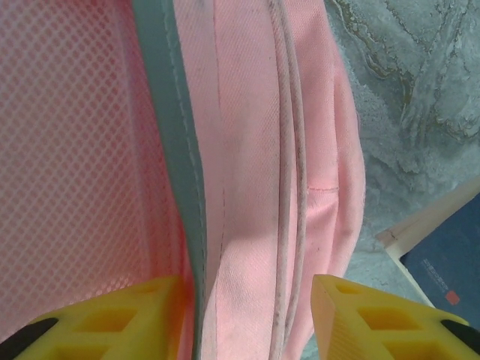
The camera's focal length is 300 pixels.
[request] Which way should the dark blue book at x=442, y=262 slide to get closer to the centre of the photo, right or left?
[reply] left
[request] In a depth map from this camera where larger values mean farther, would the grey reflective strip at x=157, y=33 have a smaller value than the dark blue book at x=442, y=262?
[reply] yes
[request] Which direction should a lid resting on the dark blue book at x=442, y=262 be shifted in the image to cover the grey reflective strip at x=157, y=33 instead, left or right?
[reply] left
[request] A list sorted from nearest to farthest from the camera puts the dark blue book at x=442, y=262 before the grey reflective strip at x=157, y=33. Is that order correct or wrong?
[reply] wrong
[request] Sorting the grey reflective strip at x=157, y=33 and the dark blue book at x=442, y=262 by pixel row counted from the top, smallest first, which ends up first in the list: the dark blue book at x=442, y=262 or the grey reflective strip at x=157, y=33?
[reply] the grey reflective strip
